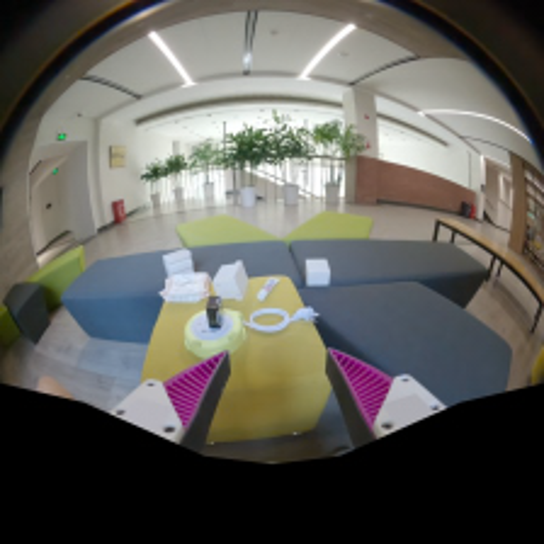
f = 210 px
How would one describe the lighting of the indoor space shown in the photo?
The space is brightly lit, with linear ceiling lights and strong light coming from the far side.
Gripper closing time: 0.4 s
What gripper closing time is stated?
The stated gripper closing time is 0.4 s.
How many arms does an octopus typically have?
An octopus typically has eight arms.
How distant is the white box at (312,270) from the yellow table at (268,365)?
The actual distance between the yellow table at (268,365) and the white box at (312,270) is close to 16.2 inches.
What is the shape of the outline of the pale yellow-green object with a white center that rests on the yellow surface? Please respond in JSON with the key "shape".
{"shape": "round"}
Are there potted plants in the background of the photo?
Yes, several potted plants stand in the background.
